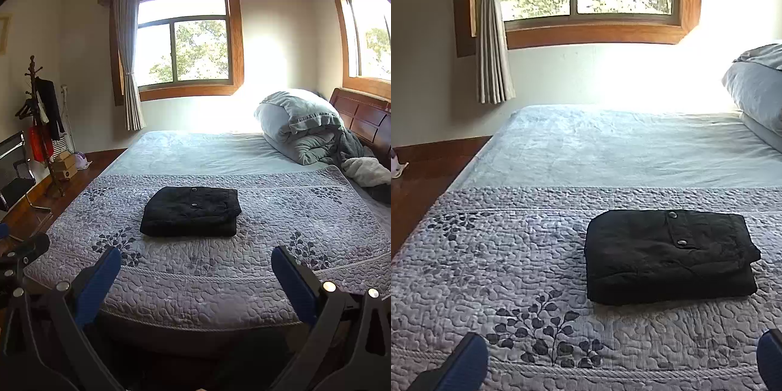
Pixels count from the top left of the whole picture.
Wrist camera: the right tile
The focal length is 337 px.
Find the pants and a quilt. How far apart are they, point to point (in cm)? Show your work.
Pants: at (669, 255), depth ≈ 60.6 cm
Quilt: at (677, 389), depth ≈ 46.2 cm
Difference across the image ≈ 19.4 cm
Depth difference = 60.6 - 46.2 = 14.4 cm
Straight-line distance = sqrt(difference across the image^2 + depth difference^2) = sqrt(19.4^2 + 14.4^2) = 24.2 cm
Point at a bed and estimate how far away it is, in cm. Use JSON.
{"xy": [622, 149], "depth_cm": 127.6}
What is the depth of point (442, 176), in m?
2.173
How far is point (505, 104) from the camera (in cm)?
217.5
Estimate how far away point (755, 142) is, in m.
1.363
